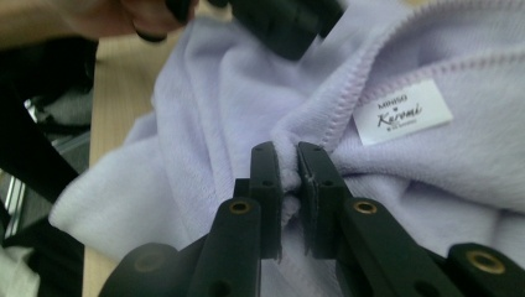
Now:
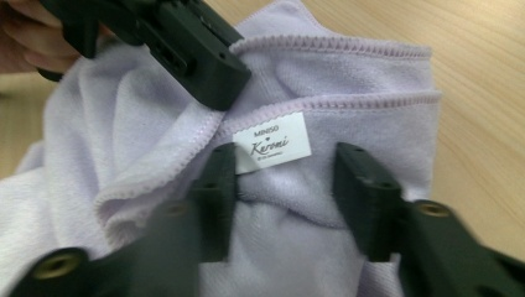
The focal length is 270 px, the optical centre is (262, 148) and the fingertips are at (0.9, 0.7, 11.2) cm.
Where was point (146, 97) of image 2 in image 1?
[249, 72]
